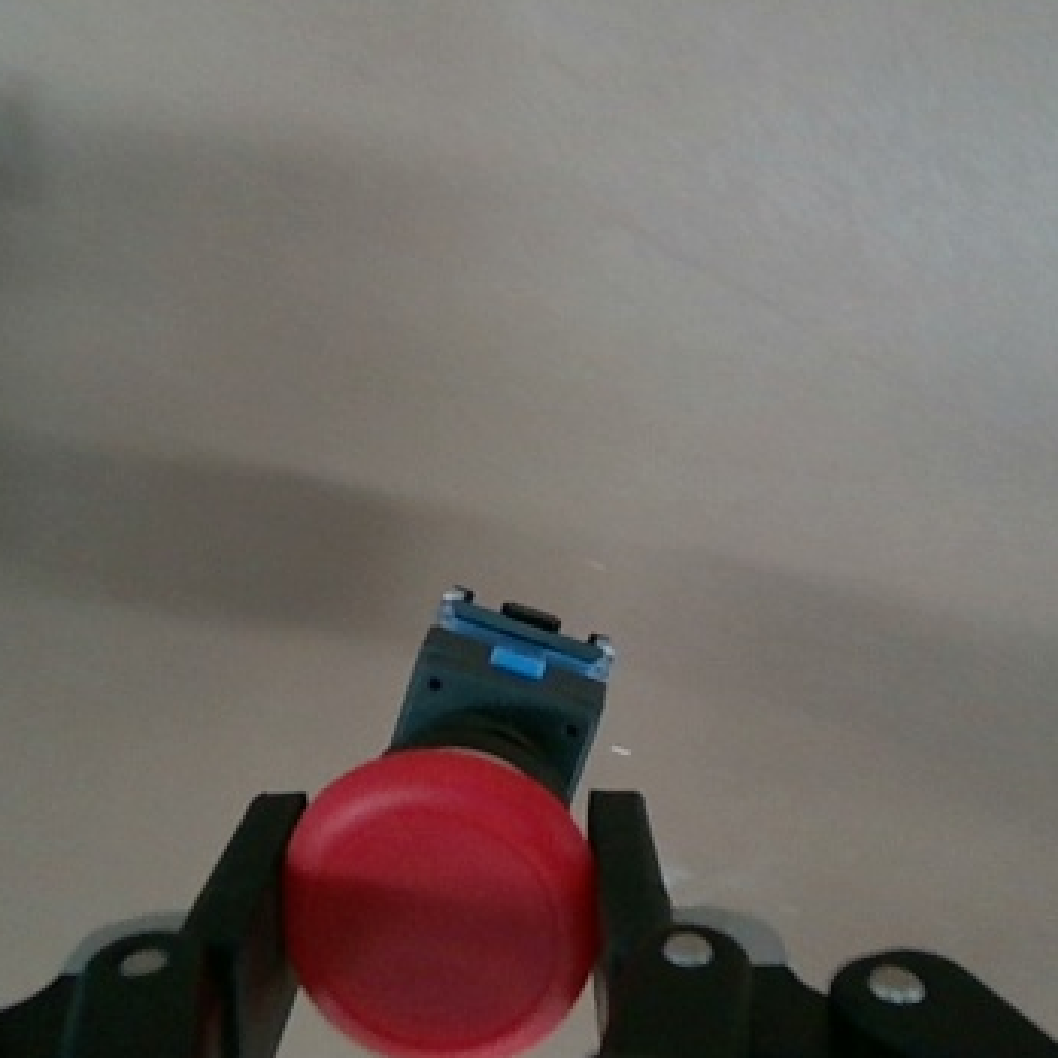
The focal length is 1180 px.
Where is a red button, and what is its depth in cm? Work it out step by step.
Position in the image: (441, 935)
Edges: (286, 907), (592, 907)
Size in the image = 592 − 286 = 306 px
Physical size ≈ 3.6 cm
Distance = focal length × physical size / size in the image = 1180 × 3.6 / 306 = 13.9 cm
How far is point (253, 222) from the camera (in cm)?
26.9
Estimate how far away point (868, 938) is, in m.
0.311
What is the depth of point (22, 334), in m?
0.274
